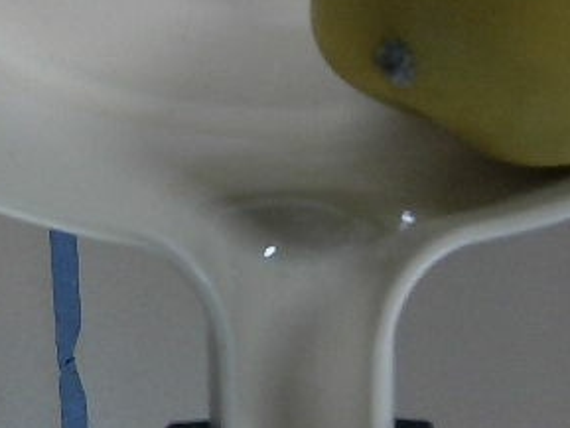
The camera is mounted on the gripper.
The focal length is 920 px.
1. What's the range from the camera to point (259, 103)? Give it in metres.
0.193
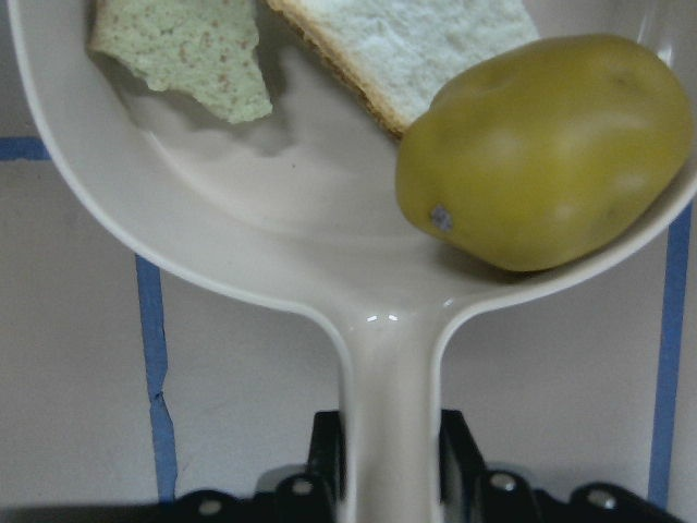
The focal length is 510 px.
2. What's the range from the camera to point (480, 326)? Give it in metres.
0.233
